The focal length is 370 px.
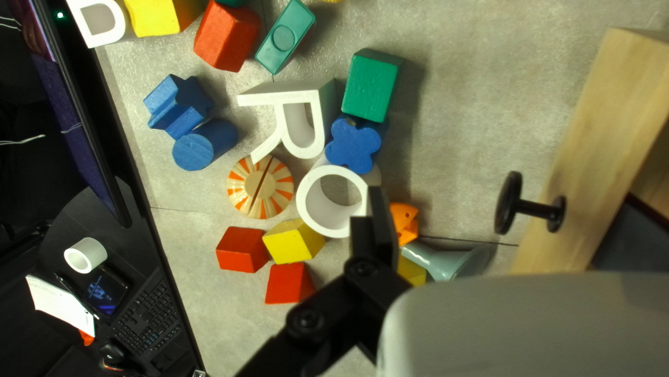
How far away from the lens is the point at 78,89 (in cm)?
34.1

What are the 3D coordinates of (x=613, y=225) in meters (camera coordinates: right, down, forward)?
(0.102, 0.013, 0.137)

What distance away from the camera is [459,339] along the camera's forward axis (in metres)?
0.069

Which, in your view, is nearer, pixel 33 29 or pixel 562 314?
pixel 562 314

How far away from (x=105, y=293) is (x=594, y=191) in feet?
3.167

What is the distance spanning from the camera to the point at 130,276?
799 mm

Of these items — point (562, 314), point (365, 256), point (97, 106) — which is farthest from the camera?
point (97, 106)

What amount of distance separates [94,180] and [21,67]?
634mm

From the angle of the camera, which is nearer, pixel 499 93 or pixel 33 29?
pixel 499 93

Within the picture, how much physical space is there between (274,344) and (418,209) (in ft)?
0.801

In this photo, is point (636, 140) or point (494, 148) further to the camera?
point (494, 148)

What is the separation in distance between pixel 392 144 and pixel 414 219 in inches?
2.67

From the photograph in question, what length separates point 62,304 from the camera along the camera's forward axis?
933mm

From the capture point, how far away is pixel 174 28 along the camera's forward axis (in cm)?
26.6

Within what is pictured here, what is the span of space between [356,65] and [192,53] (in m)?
0.151

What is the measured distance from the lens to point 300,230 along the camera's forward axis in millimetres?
326

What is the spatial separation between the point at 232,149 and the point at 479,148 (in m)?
0.213

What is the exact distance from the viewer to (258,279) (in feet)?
1.372

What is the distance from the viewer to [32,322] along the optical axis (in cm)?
114.3

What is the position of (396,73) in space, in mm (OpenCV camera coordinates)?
(40, -76, 241)

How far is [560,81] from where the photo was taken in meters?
0.247

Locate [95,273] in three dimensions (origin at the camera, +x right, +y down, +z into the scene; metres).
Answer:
(-0.527, 0.183, 0.820)

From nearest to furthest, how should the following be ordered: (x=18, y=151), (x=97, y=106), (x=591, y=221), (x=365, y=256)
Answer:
(x=365, y=256), (x=591, y=221), (x=97, y=106), (x=18, y=151)
